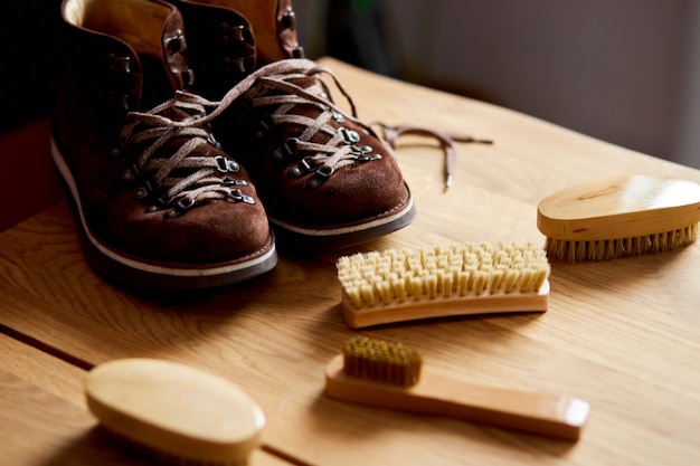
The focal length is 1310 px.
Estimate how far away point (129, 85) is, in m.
0.888
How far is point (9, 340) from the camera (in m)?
0.854
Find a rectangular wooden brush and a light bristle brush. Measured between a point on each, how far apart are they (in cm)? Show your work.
Rectangular wooden brush: pixel (443, 283), depth ≈ 84.8 cm
Light bristle brush: pixel (444, 392), depth ≈ 78.6 cm
Offset in the image plane ≈ 6.3 cm
Depth offset = 84.8 - 78.6 = 6.2 cm
Straight-line distance = sqrt(offset in the image plane^2 + depth offset^2) = sqrt(6.3^2 + 6.2^2) = 8.8 cm
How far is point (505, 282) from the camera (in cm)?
85.7
